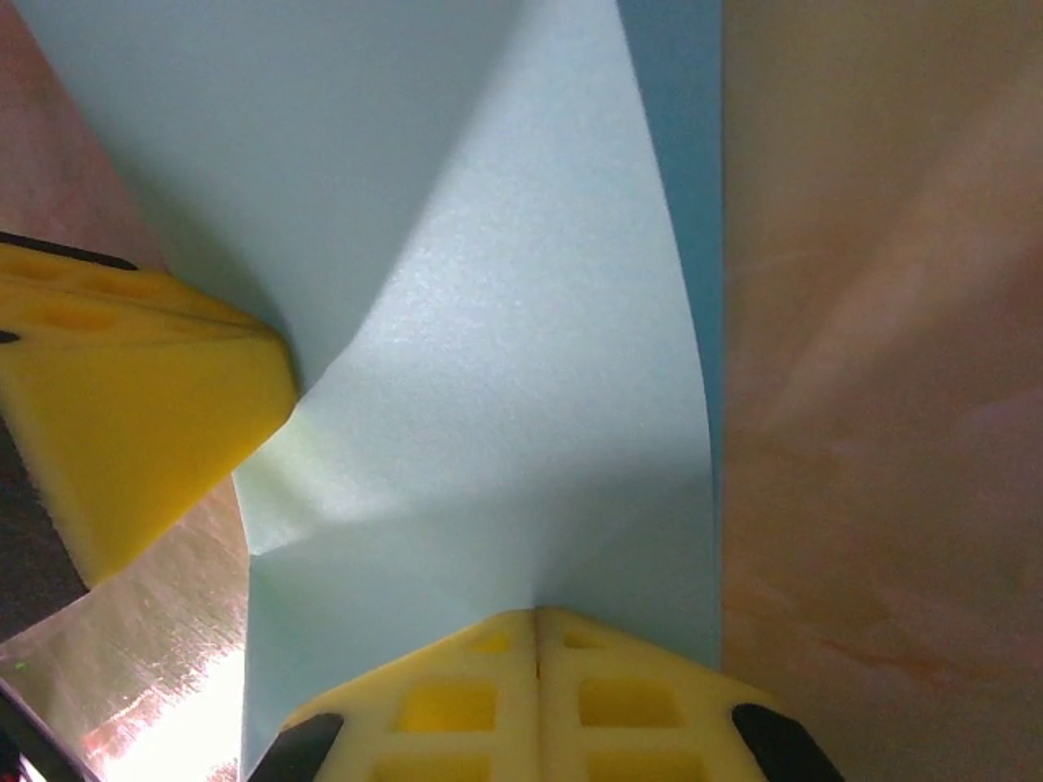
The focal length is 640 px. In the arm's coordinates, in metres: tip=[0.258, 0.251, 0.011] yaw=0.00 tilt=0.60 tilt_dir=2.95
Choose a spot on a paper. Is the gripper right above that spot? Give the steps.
Paper: pixel (418, 183)
Where the gripper would land: (545, 632)
Offset right in the image ≈ -0.016 m
Offset up in the image ≈ 0.064 m
Image right, in the arm's axes = (cos(yaw), sin(yaw)) = (cos(0.00), sin(0.00)) = (1.000, 0.000)
Image up, in the arm's axes = (-sin(yaw), cos(yaw)) = (0.000, 1.000)
Move = offset right * image right + offset up * image up = -0.016 * (1.000, 0.000) + 0.064 * (0.000, 1.000) = (-0.016, 0.064) m
New position = tip + move = (0.258, 0.251) + (-0.016, 0.064) = (0.242, 0.315) m
Length of the move = sqrt((-0.016)^2 + 0.064^2) = 0.066 m
Lined up (within 0.02 m)? 0.066 >= 0.02, so no
